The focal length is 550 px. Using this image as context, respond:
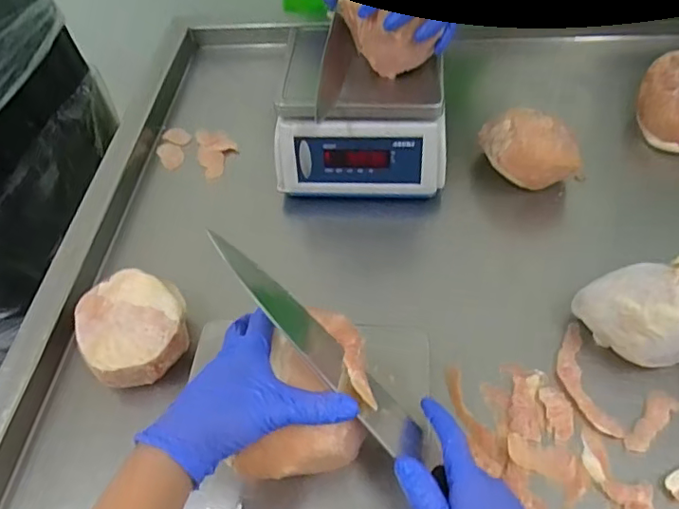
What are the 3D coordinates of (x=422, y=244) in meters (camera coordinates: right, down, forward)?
(0.123, -0.015, 0.824)

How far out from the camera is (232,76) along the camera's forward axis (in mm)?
981

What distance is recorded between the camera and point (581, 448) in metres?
0.569

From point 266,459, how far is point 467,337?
13.05 inches

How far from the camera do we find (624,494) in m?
0.534

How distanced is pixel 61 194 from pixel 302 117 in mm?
629

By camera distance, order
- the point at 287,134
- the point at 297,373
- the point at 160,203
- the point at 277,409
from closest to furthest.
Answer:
1. the point at 277,409
2. the point at 297,373
3. the point at 287,134
4. the point at 160,203

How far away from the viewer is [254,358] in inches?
15.79

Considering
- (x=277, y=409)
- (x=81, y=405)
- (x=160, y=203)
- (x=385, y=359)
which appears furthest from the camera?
(x=160, y=203)

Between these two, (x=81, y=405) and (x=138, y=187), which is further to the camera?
(x=138, y=187)

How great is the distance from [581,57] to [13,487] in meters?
1.007

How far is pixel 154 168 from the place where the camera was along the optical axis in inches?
33.29

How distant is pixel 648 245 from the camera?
861 millimetres

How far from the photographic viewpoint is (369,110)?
0.696 metres

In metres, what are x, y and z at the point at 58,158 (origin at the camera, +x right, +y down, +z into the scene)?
(-0.542, -0.186, 1.068)

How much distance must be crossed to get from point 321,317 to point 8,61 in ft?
2.694

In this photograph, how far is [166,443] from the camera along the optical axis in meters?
0.333

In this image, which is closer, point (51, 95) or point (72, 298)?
point (72, 298)

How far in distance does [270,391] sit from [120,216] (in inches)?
19.89

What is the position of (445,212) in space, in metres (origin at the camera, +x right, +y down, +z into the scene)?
(0.160, -0.064, 0.841)

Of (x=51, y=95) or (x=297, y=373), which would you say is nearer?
(x=297, y=373)

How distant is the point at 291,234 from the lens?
0.838 m

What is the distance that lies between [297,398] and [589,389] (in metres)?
0.380
